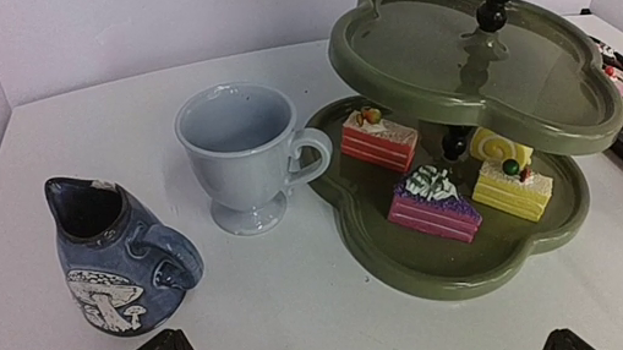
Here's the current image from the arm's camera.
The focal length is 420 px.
- To crop away whatever lies beyond the purple-and-pink cake at (427, 206), on the side opposite the white cup at (242, 115), which edge of the image would you trim, left or right? Return JSON.
- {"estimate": "right"}
- When swapping the white cup at (242, 115) and the yellow cake at (501, 191), which object travels toward the left of the frame: the yellow cake at (501, 191) or the white cup at (242, 115)? Return JSON.
- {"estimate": "the yellow cake"}
- Suppose the picture is reflected across a vertical line. Would the red cake at (376, 140) then sit to the left or right of the yellow cake at (501, 191)? Return JSON.
- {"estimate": "right"}
- Would a person facing the camera need to reach to their left to get the purple-and-pink cake at (427, 206)? Return JSON.
- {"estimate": "yes"}
